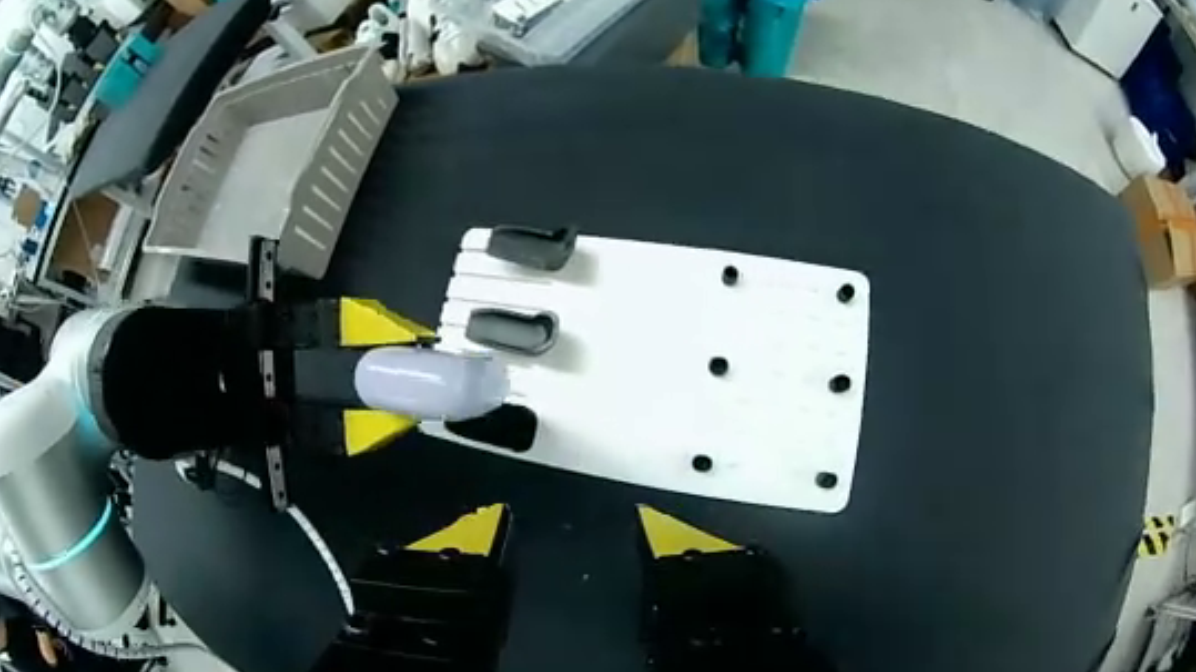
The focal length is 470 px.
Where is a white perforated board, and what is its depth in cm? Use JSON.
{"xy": [631, 402], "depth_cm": 29.2}
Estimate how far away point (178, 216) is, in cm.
45.3
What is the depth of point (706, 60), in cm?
122.2
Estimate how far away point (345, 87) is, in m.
0.346
